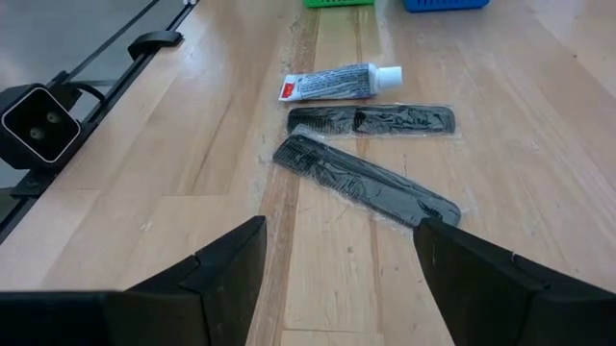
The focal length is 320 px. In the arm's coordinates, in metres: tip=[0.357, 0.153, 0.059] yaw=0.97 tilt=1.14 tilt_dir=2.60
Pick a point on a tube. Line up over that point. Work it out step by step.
Tube: at (358, 81)
Going straight down, the gripper lands at: (344, 301)
Error right in the picture ≈ 0.025 m
Error up in the picture ≈ 0.161 m
Picture right, in the arm's axes = (cos(yaw), sin(yaw)) = (cos(0.97), sin(0.97)) = (0.565, 0.825)
Picture up, in the arm's axes = (-sin(yaw), cos(yaw)) = (-0.825, 0.565)
Move = error right · picture right + error up · picture up = 0.025 · (0.565, 0.825) + 0.161 · (-0.825, 0.565) = (-0.119, 0.112) m
Goal = tip + move = (0.357, 0.153) + (-0.119, 0.112) = (0.238, 0.265) m
Length of the move = √((-0.119)² + 0.112²) = 0.163 m
Already lined up (within 0.02 m)? 0.163 ≥ 0.02, so no
